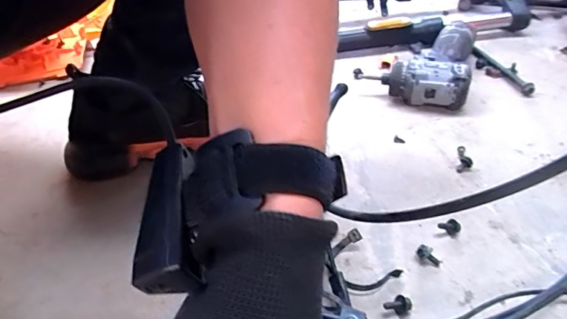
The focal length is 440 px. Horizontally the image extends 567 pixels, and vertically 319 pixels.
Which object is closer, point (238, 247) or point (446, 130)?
point (238, 247)

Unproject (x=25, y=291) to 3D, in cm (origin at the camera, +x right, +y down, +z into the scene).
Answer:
(-22.9, 11.8, 39.0)

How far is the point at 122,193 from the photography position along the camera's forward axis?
0.495 metres

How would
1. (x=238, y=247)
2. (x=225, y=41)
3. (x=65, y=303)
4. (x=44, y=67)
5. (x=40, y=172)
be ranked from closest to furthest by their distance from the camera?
(x=238, y=247)
(x=225, y=41)
(x=65, y=303)
(x=40, y=172)
(x=44, y=67)

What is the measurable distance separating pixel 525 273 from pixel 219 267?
0.327 m

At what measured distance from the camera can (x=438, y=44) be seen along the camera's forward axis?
663 millimetres

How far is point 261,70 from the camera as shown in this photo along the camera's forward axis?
186 millimetres

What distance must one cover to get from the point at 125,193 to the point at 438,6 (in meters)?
0.722

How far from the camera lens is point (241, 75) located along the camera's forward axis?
0.188 m

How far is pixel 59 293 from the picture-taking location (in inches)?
15.22

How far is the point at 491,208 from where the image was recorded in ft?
1.465

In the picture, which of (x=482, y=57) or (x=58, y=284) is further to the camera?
(x=482, y=57)

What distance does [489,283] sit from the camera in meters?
0.374

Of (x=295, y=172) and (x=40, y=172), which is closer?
(x=295, y=172)

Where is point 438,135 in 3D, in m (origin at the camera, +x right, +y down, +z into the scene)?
(0.197, -0.031, 0.558)

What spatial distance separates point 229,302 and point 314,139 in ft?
0.237

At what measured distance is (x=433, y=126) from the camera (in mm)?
572

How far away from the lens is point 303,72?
0.187 m

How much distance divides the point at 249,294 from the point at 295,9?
4.81 inches

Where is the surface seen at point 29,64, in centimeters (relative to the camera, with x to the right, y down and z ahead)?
(-44.1, -16.5, 76.2)

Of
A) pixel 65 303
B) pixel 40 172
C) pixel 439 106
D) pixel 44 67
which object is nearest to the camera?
pixel 65 303

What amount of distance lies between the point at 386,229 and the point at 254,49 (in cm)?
29.3

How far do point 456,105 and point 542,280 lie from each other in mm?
287
